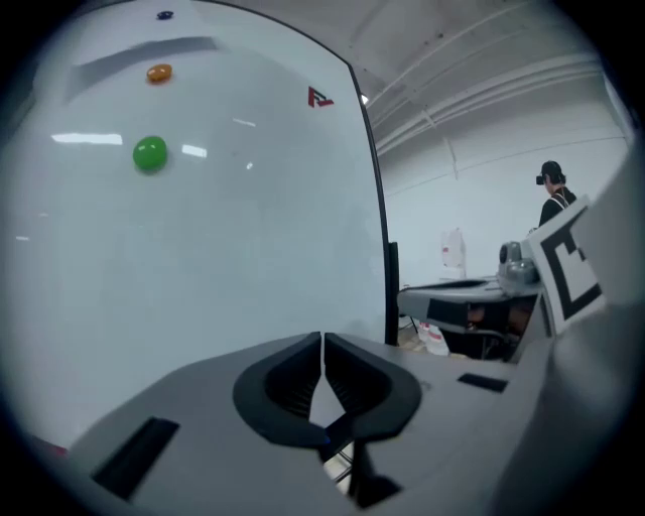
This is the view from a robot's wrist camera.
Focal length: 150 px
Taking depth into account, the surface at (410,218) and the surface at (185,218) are 288.8 cm apart.
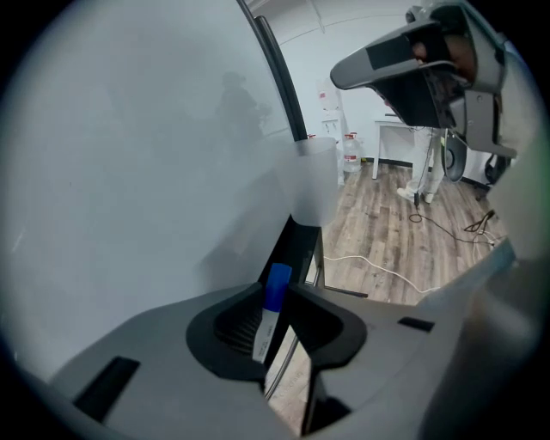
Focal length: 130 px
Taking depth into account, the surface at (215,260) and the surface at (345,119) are 249.7 cm apart.
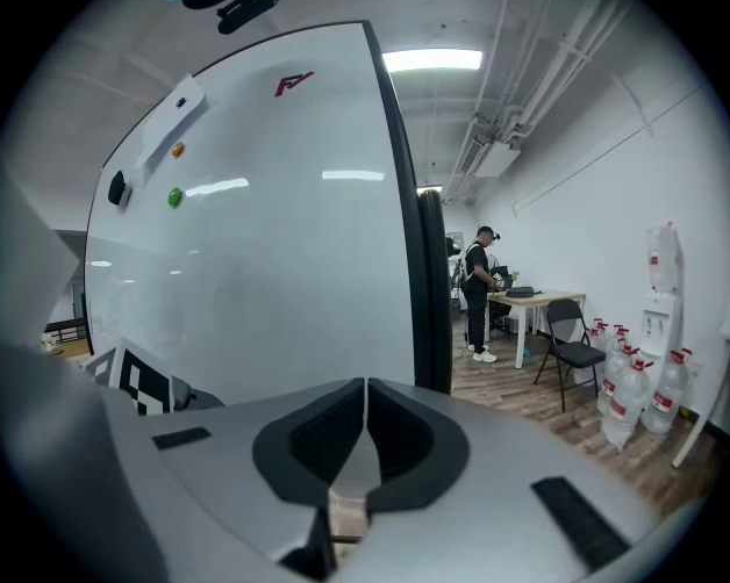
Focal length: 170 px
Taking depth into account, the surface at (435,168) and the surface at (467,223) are 193.5 cm apart.
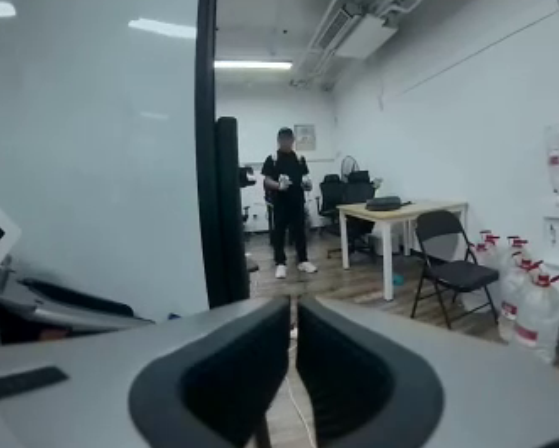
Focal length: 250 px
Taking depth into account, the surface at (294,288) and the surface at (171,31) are 275.2 cm apart.
